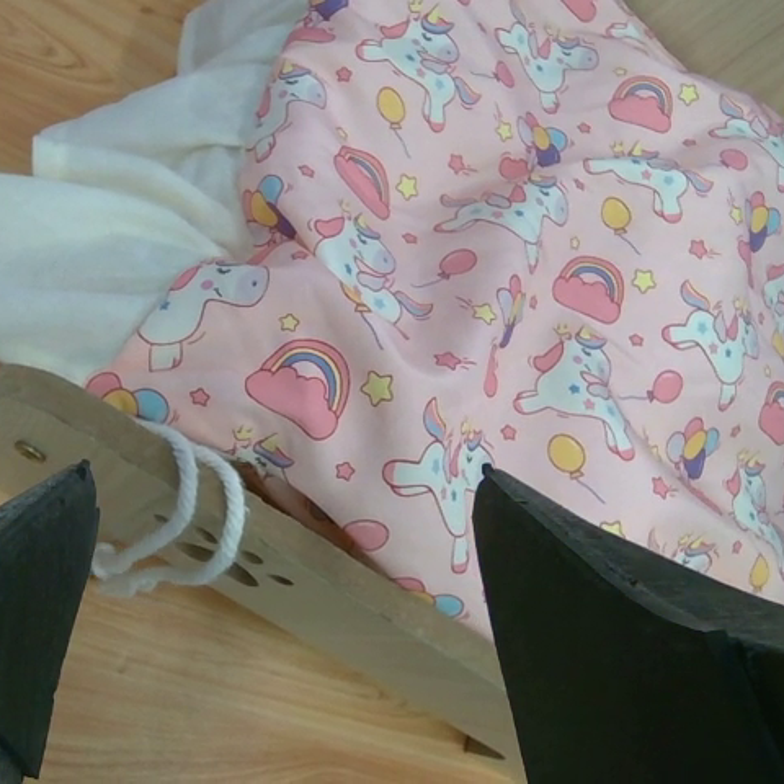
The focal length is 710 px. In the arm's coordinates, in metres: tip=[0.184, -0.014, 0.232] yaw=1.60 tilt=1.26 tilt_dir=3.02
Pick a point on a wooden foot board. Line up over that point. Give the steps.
Wooden foot board: pixel (46, 425)
Where the gripper would land: (145, 545)
Gap right in the image ≈ -0.040 m
Gap up in the image ≈ 0.033 m
Image right, in the arm's axes = (cos(yaw), sin(yaw)) = (cos(1.60), sin(1.60)) = (-0.029, 1.000)
Image up, in the arm's axes = (-sin(yaw), cos(yaw)) = (-1.000, -0.029)
Move = gap right * image right + gap up * image up = -0.040 * (-0.029, 1.000) + 0.033 * (-1.000, -0.029) = (-0.032, -0.041) m
New position = tip + move = (0.184, -0.014) + (-0.032, -0.041) = (0.152, -0.055) m
Length of the move = sqrt((-0.032)^2 + (-0.041)^2) = 0.052 m
Already lined up (within 0.02 m)? 0.052 >= 0.02, so no
